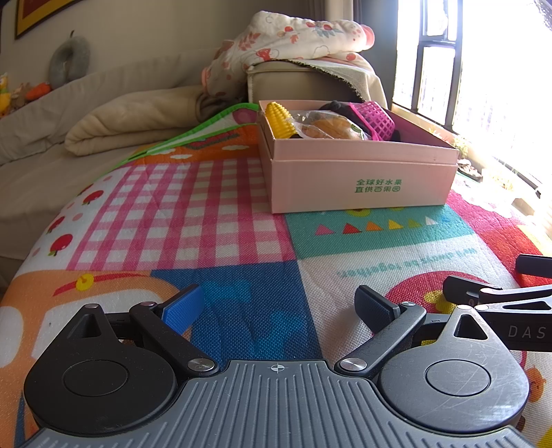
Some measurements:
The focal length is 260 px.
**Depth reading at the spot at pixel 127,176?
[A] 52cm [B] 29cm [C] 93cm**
B

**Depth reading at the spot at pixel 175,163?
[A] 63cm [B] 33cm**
B

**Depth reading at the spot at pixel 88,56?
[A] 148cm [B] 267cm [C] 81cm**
C

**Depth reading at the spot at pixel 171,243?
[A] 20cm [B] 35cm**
A

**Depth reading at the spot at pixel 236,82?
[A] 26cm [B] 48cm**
B

